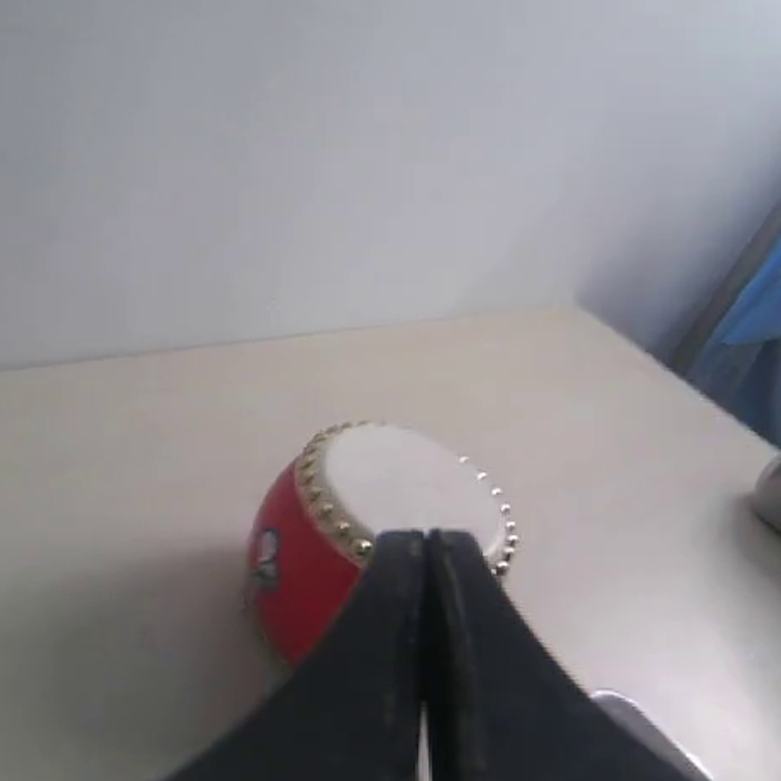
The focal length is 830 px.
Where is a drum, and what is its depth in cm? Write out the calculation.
Position in the image: (363, 481)
Opposite edges: (249, 572), (485, 472)
Size in the image = √((485 − 249)² + (572 − 472)²) = 256 px
Actual size ≈ 14.1 cm
Depth = focal length × actual size ÷ size in the image = 830 × 14.1 ÷ 256 = 45.7 cm
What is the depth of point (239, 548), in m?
0.496
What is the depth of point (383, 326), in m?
0.813
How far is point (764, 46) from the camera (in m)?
1.003
